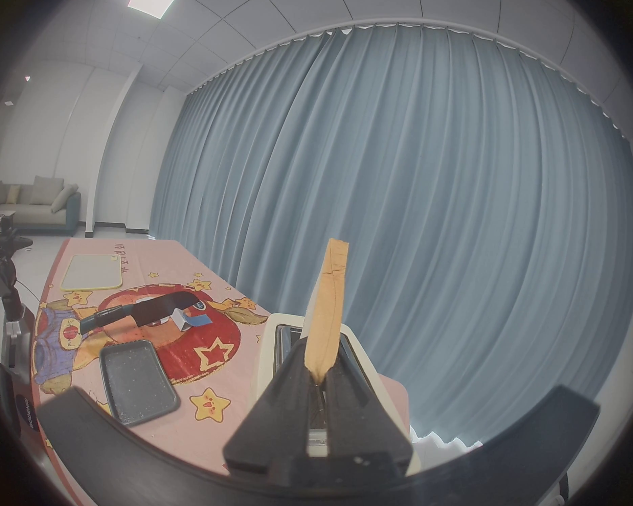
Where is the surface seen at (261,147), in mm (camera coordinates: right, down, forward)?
(-417, -785, 1159)

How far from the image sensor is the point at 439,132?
66.1cm

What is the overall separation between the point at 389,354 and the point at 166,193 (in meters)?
3.31

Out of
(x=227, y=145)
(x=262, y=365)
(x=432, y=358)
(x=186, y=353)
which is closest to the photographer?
(x=262, y=365)

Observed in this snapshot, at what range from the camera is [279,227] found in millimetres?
1083

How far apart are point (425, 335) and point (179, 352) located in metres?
0.94

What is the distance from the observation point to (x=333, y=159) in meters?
0.91

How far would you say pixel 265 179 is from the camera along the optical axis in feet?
3.59

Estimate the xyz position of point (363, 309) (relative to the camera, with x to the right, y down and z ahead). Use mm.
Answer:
(245, 295, 872)

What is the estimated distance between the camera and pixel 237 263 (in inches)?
49.06

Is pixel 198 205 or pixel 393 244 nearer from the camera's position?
pixel 393 244

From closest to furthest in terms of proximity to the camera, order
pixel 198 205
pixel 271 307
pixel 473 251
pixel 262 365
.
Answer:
1. pixel 262 365
2. pixel 473 251
3. pixel 271 307
4. pixel 198 205

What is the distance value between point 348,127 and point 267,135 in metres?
0.63

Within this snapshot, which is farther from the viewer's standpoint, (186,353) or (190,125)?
(190,125)

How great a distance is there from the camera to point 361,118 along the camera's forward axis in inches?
33.49

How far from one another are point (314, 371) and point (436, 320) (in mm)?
906

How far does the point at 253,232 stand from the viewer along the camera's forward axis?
1.15 meters

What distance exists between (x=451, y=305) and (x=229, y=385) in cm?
90.5

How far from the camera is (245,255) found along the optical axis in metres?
1.18

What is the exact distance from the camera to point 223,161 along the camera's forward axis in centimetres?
136.7

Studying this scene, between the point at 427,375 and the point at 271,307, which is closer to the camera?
the point at 427,375

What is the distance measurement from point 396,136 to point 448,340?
1.08m

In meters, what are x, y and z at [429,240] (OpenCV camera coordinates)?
(0.521, -0.055, 0.726)
